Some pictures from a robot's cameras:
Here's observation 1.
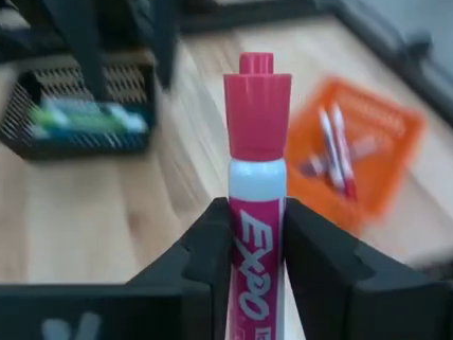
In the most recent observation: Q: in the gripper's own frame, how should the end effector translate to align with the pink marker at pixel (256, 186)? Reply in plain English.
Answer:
Before approaching the pink marker at pixel (256, 186), the arm must first move 2 mm to the left and 15 mm up.
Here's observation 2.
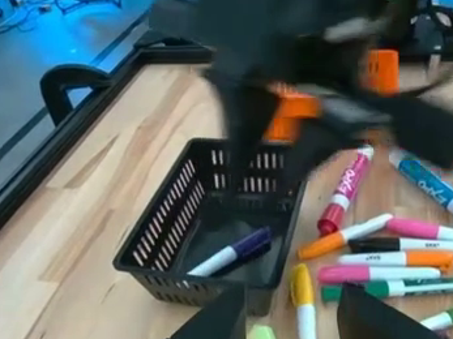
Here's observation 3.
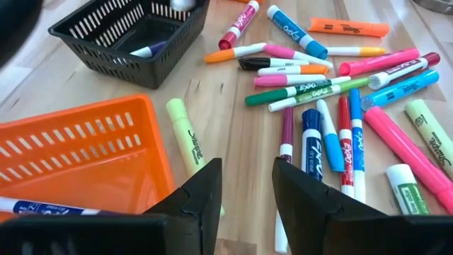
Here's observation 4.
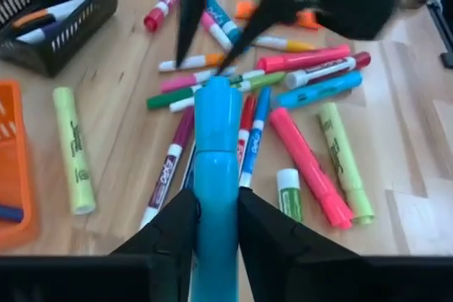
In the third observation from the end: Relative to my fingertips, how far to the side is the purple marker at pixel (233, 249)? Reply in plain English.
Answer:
Lining my fingers up with the purple marker at pixel (233, 249) takes a sideways move of 27 mm to the left.
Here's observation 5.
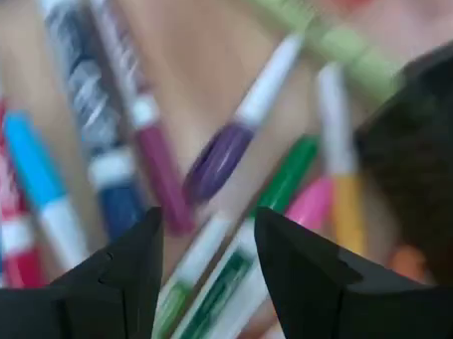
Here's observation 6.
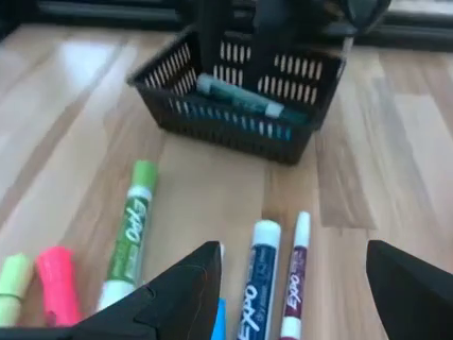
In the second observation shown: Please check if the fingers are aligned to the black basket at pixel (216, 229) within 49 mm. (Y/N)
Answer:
N
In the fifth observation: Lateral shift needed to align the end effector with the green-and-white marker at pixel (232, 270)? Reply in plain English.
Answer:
The horizontal offset in the image from the tool tip to the green-and-white marker at pixel (232, 270) is 11 mm to the right.
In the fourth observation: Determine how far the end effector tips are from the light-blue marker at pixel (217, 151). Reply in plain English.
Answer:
The Euclidean distance from the gripper fingertips to the light-blue marker at pixel (217, 151) is 24 mm.
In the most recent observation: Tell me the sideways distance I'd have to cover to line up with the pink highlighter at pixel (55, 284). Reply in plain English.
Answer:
Measured sideways from the fingers, the position of the pink highlighter at pixel (55, 284) is 127 mm to the left.
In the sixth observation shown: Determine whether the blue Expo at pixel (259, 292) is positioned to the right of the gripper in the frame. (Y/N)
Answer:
N
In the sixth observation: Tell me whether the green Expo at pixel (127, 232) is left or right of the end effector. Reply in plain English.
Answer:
For alignment with the green Expo at pixel (127, 232), the direction of travel is left.
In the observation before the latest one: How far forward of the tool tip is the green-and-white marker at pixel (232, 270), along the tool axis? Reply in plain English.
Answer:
Counting only the direction the gripper points, the green-and-white marker at pixel (232, 270) is ahead of the jaw tips by 9 mm.
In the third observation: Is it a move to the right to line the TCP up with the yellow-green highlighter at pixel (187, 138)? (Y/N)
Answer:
N
